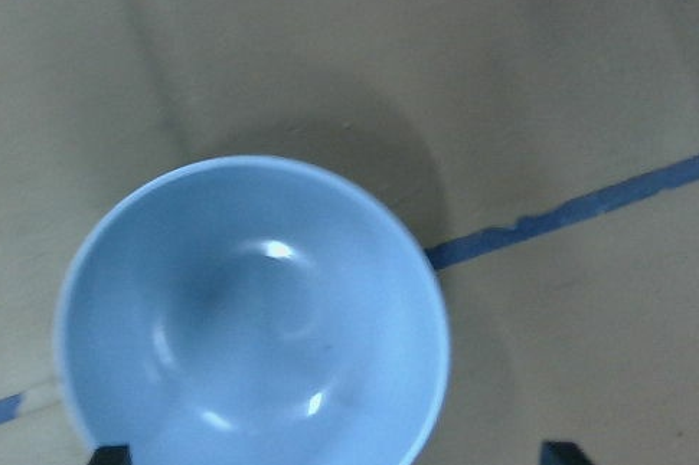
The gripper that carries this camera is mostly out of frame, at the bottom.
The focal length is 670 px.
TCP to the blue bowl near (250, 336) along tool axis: 117 mm
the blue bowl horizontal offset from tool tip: left by 28 mm
